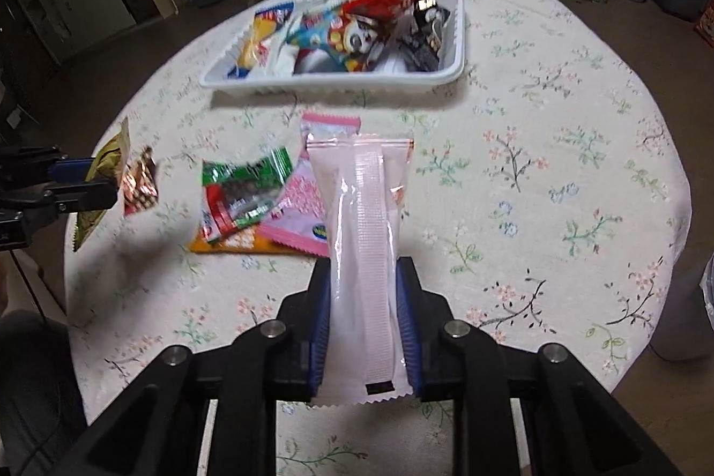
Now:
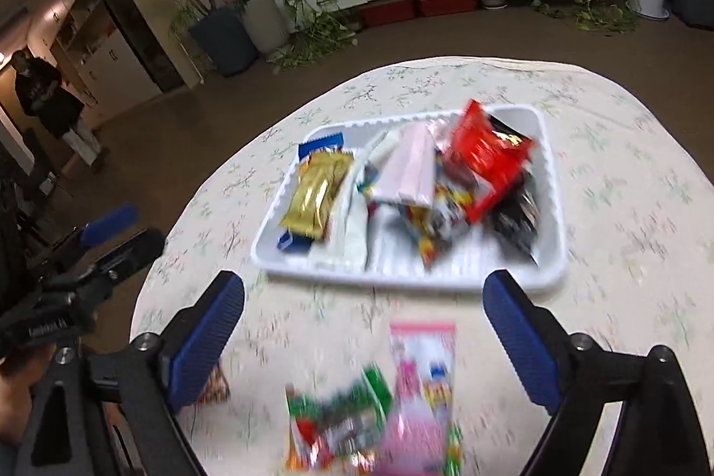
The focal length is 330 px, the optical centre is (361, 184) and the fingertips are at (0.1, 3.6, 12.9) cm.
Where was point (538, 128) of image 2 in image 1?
[456, 0]
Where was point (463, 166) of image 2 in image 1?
[377, 3]
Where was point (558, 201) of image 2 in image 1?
[460, 35]
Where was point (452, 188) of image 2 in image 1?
[369, 21]
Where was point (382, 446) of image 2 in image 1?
[276, 204]
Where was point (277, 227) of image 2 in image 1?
[226, 65]
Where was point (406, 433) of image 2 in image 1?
[299, 192]
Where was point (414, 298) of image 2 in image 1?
[329, 105]
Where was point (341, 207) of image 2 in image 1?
[278, 39]
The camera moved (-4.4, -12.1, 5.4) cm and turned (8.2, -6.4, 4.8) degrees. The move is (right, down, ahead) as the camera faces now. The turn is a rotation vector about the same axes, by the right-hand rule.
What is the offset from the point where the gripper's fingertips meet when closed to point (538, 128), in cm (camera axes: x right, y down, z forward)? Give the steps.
In image 1: (456, 0)
Lens distortion: too large to triangulate
Depth by eye ≈ 29.1 cm
Right of the camera ≈ 17.7 cm
Down from the camera ≈ -5.5 cm
From the fingertips = (right, down, depth) - fingertips = (17.7, -5.5, 29.1) - (0.1, 3.6, 12.9) = (17.6, -9.1, 16.2) cm
Between the fingers? no
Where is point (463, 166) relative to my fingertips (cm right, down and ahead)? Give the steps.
In image 1: (377, 3)
Lens distortion: too large to triangulate
Depth by eye ≈ 25.9 cm
Right of the camera ≈ 8.4 cm
Down from the camera ≈ -1.4 cm
From the fingertips = (right, down, depth) - fingertips = (8.4, -1.4, 25.9) - (0.1, 3.6, 12.9) = (8.3, -5.0, 13.0) cm
Between the fingers? no
